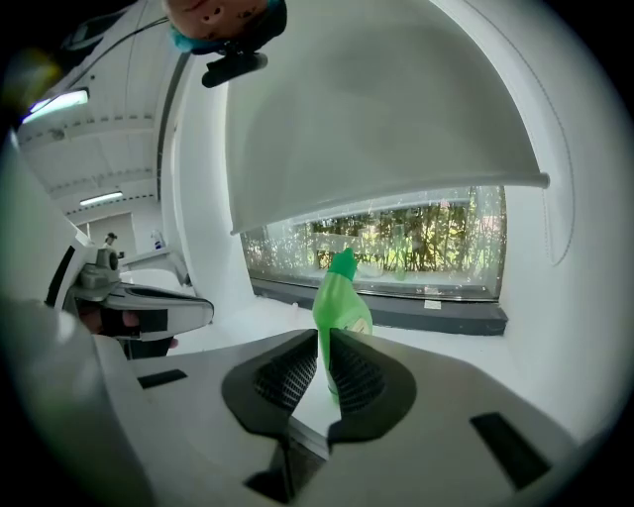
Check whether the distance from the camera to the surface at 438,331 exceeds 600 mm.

Nope

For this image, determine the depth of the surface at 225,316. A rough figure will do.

523 mm

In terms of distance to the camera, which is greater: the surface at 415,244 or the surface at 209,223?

The surface at 209,223

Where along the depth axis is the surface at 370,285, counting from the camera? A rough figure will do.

457 mm

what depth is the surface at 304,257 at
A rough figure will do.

644 mm

